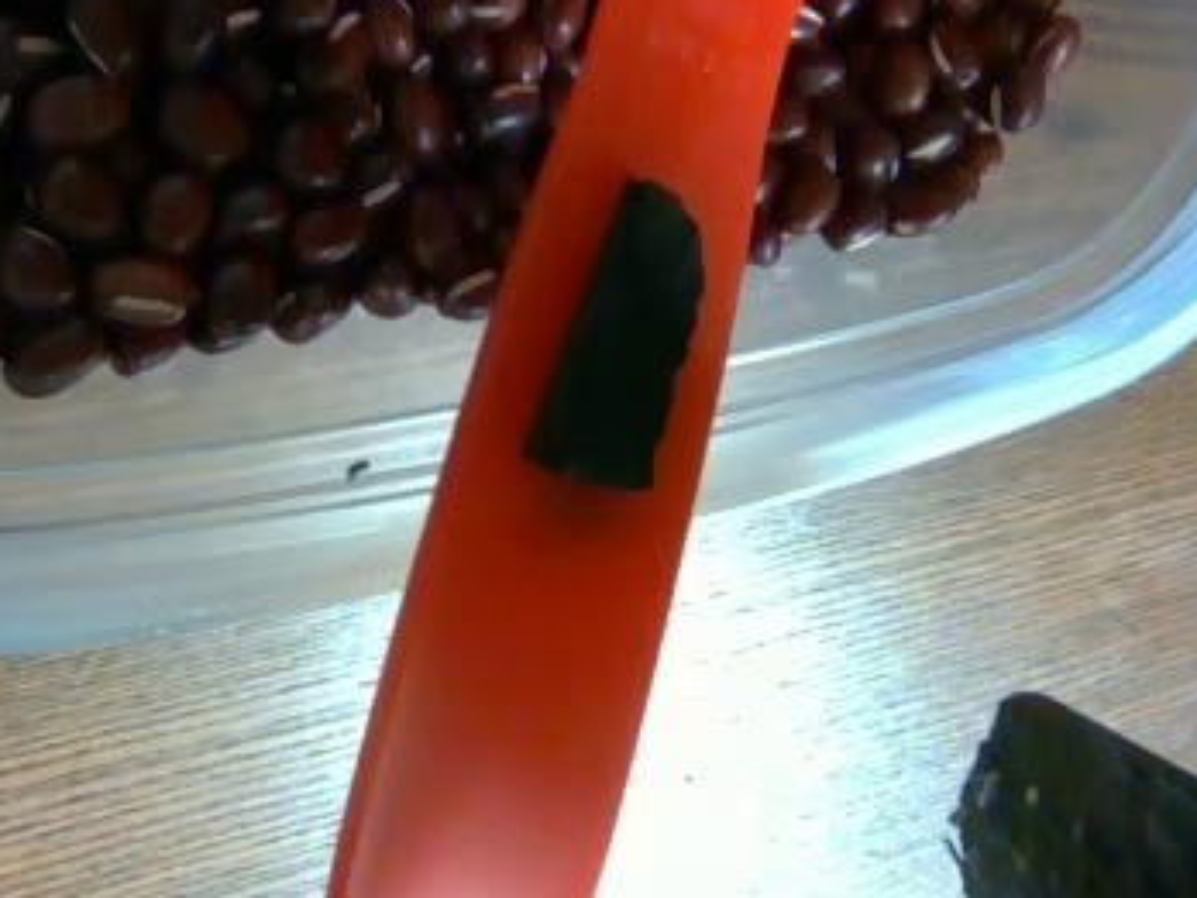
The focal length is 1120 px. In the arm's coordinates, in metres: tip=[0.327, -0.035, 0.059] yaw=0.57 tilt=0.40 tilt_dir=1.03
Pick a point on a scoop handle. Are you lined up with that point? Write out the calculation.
Scoop handle: at (541, 586)
Going straight down, the gripper lands at: (281, 463)
Error right in the image ≈ -0.003 m
Error up in the image ≈ 0.025 m, after correcting for the viewing angle (in raw pixels, the point is below the landing spot)
Image right, in the arm's axes = (cos(yaw), sin(yaw)) = (cos(0.57), sin(0.57)) = (0.842, 0.540)
Image up, in the arm's axes = (-sin(yaw), cos(yaw)) = (-0.540, 0.842)
Move = error right * image right + error up * image up = -0.003 * (0.842, 0.540) + 0.025 * (-0.540, 0.842) = (-0.016, 0.019) m
Goal = tip + move = (0.327, -0.035) + (-0.016, 0.019) = (0.311, -0.016) m
Length of the move = sqrt((-0.016)^2 + 0.019^2) = 0.025 m
Lined up (within 0.02 m)? 0.025 >= 0.02, so no
